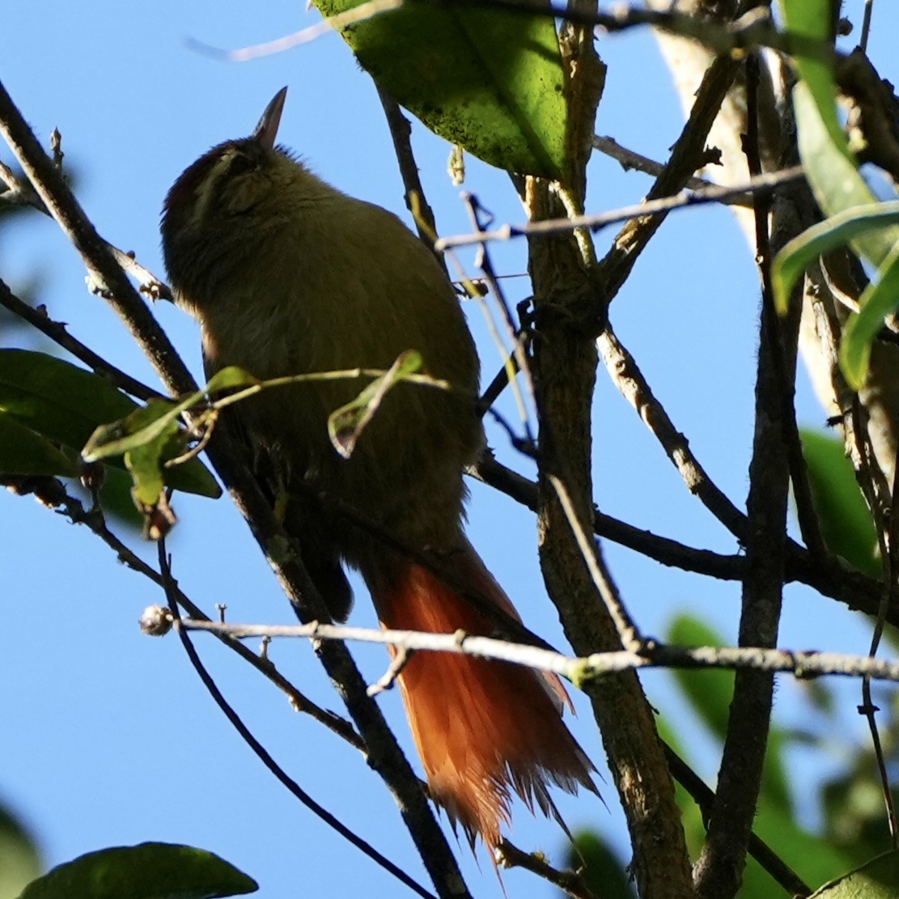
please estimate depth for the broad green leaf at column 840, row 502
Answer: 43.0 centimeters.
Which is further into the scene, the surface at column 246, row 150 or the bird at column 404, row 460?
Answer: The surface at column 246, row 150.
